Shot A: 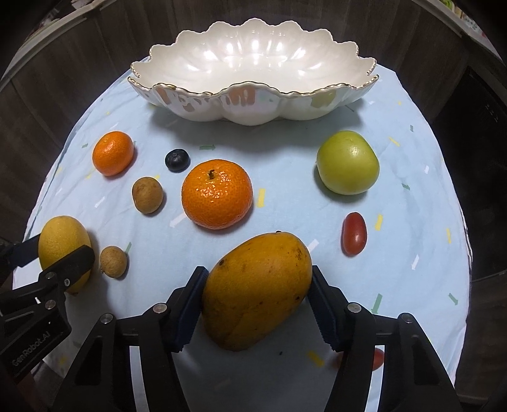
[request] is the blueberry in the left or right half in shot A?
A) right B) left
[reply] B) left
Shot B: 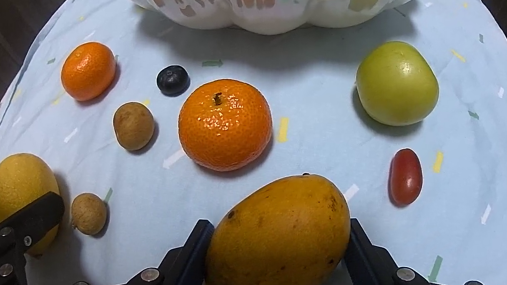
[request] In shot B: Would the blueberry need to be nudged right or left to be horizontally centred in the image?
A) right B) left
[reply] A) right
